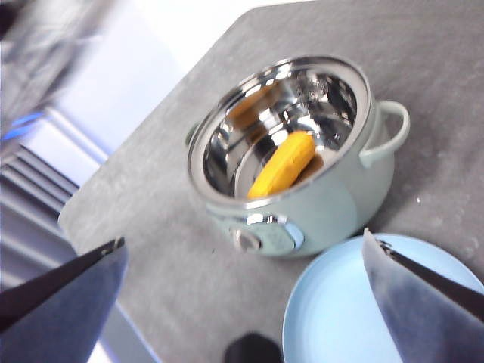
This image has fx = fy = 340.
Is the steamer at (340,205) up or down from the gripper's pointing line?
down
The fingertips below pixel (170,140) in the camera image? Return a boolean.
true
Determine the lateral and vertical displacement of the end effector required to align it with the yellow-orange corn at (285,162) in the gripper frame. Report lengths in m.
right: 0.047; down: 0.060
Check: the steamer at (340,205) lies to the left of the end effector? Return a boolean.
false
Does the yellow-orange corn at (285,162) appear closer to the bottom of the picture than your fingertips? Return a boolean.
false
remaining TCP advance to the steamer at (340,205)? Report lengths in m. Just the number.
0.212
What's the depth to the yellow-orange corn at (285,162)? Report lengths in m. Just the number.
0.425
